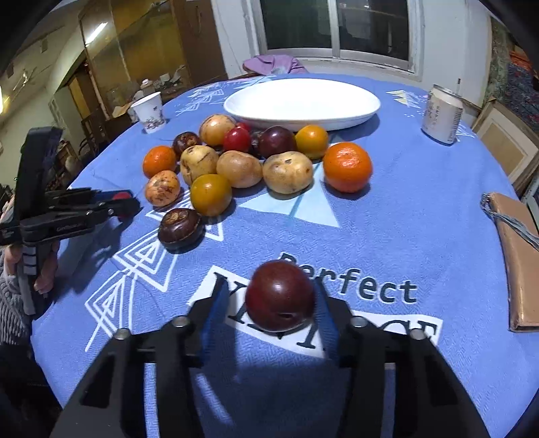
- Which vertical direction in the frame gets the larger dark maroon round fruit near 279,297 over to the paper cup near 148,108?
- up
- Looking through the camera, how would the white plate near 292,104 have to move, left/right, up/down and forward/back, to end up at the larger dark maroon round fruit near 279,297? No need to be exact.
- 4 cm to the left, 26 cm down, 23 cm back
- Does the larger dark maroon round fruit near 279,297 span less than 1.9 cm in width?
- no
- Which direction, right or left, would a robot push the larger dark maroon round fruit near 279,297 to get it to the paper cup?
- left
- With respect to the camera, is the paper cup moved farther or closer when it's brought to the larger dark maroon round fruit near 279,297?
- closer
